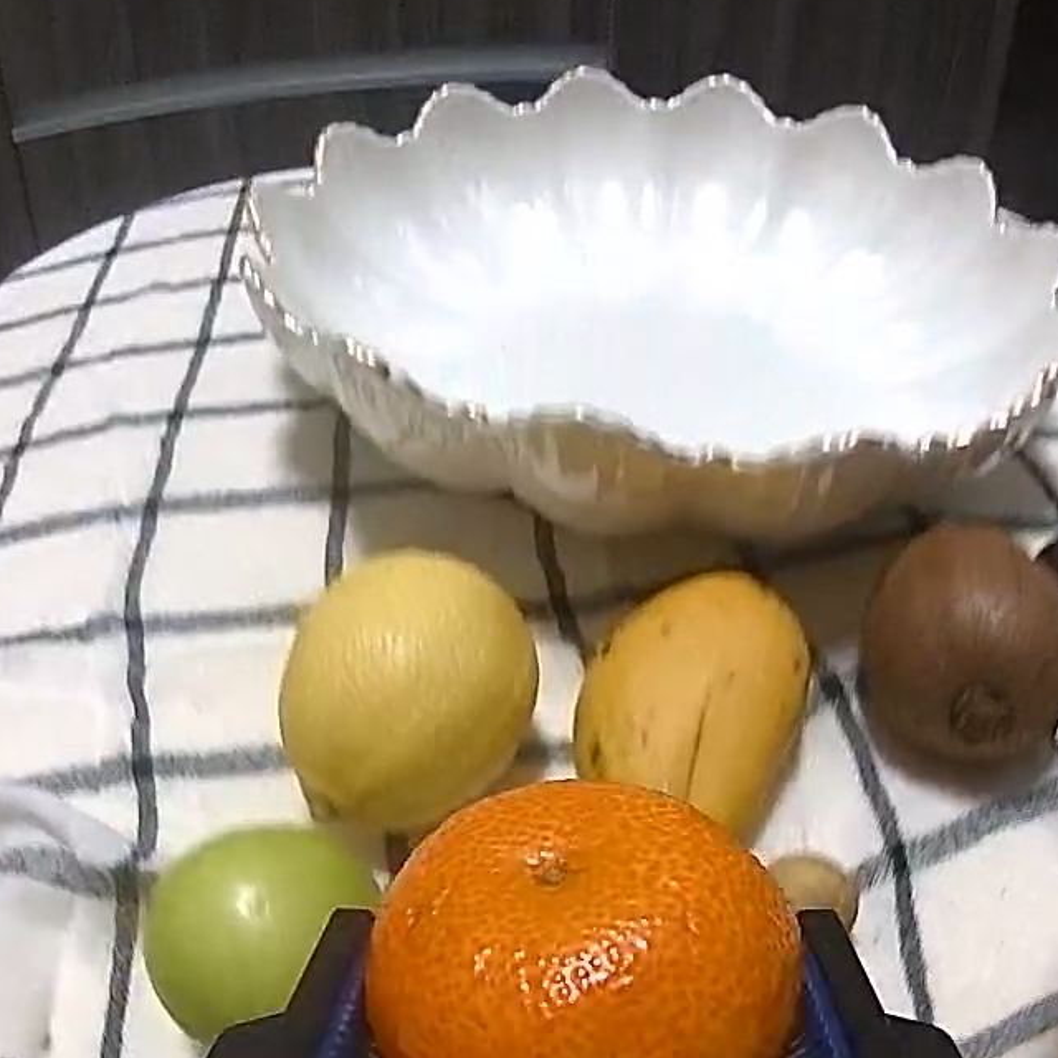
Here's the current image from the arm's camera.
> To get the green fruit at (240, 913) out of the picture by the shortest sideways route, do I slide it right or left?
left
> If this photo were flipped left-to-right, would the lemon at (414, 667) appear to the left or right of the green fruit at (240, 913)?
left
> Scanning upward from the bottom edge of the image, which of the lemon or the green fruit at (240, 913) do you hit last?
the lemon
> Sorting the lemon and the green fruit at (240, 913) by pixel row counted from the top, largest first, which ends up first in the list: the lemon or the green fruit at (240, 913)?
the green fruit
